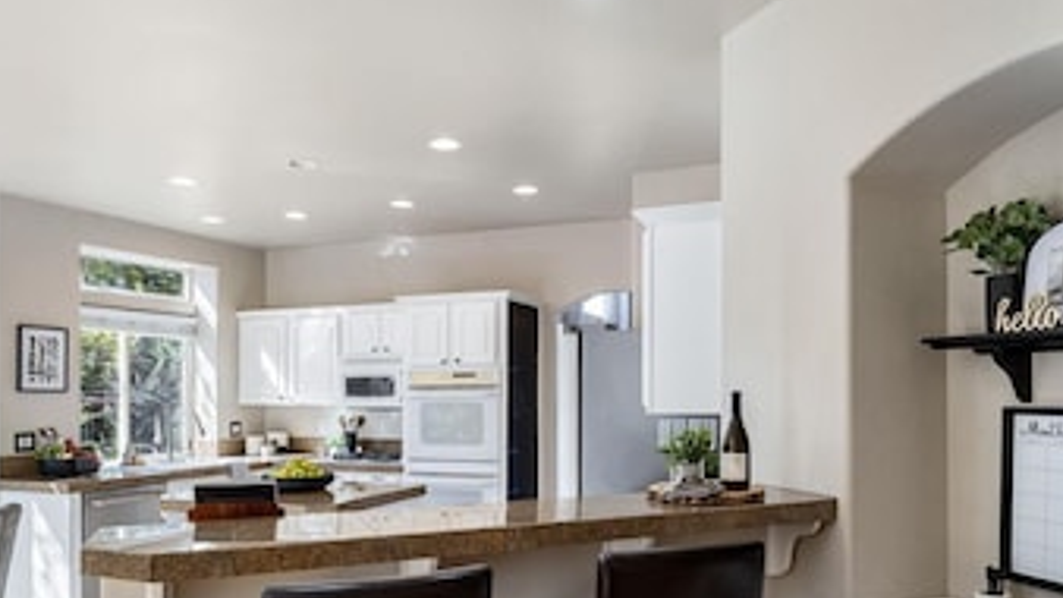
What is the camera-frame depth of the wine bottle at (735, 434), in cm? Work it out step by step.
Opposite edges: (736, 390), (735, 490)
True size parallel to the image plane: about 29.7 cm
Apparent size = sqrt((736 - 735)^2 + (490 - 390)^2) = 100 px
Focal length: about 860 px
Distance from the camera = focal length * true size / apparent size = 860 * 29.7 / 100 = 255.4 cm
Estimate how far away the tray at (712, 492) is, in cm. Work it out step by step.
Opposite edges: (646, 494), (766, 491)
True size parallel to the image plane: about 33.0 cm
Apparent size = sqrt((766 - 646)^2 + (494 - 491)^2) = 120 px
Distance from the camera = focal length * true size / apparent size = 860 * 33.0 / 120 = 236.5 cm
